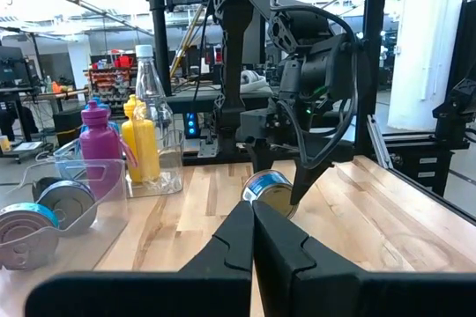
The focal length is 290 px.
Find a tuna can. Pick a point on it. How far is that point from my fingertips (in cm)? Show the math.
Where the fingertips would meet: pixel (252, 211), depth ≈ 11.0 cm
Tuna can: pixel (25, 217), depth ≈ 36.9 cm
Forward = object depth - fingertip depth = 36.9 - 11.0 = 25.9 cm
Right of the fingertips ≈ -27.3 cm
Down from the fingertips ≈ 5.4 cm
Straight-line distance = √(forward² + right² + down²) = √(25.9² + (-27.3)² + 5.4²) = 38.0 cm
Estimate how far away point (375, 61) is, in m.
0.689
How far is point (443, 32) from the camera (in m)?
3.562
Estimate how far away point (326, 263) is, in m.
0.061
